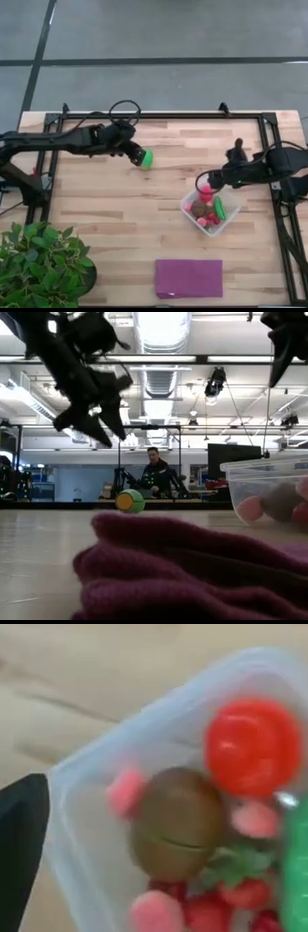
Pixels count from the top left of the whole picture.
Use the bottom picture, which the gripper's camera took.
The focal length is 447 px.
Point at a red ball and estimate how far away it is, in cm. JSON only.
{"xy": [253, 746], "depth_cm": 22.5}
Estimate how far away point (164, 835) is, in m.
0.237
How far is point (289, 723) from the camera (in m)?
0.226
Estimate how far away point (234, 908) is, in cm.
26.6
